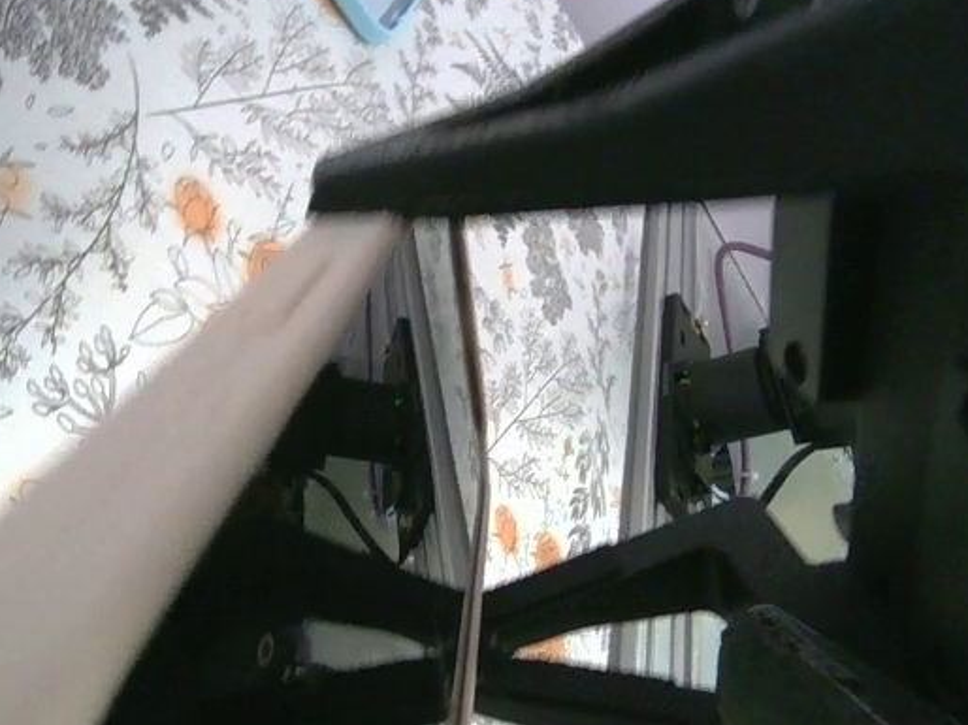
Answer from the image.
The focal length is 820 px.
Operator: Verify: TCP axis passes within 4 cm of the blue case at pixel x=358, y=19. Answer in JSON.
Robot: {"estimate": false}
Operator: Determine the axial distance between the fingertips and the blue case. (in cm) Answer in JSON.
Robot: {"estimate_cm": 35.0}
